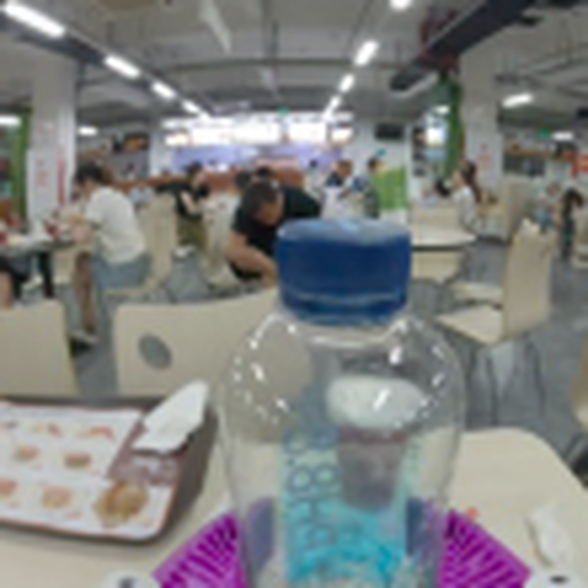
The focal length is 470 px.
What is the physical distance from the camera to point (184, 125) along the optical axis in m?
7.492

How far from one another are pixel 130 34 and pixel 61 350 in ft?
20.377

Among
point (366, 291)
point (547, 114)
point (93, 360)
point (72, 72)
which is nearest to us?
point (366, 291)

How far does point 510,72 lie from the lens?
6.102m

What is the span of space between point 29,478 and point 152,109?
26.628 feet

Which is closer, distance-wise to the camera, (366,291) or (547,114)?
(366,291)

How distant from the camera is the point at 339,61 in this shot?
22.760ft

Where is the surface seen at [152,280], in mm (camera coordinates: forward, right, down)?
(2785, -874, -91)

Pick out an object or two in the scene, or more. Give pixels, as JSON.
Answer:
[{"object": "water bottle", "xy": [350, 483]}, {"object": "blue cap", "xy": [350, 269]}]

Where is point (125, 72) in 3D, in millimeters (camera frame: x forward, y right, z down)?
(5630, -2386, -3076)

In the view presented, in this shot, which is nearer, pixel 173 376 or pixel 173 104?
pixel 173 376

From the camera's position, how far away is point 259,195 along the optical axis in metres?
2.338

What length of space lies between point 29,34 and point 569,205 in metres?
6.864

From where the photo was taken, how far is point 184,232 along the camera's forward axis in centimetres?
436.5

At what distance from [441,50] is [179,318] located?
6.303m

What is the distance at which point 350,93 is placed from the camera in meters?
7.514

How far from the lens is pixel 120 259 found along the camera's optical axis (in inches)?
104.09

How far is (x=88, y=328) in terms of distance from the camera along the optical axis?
10.034ft
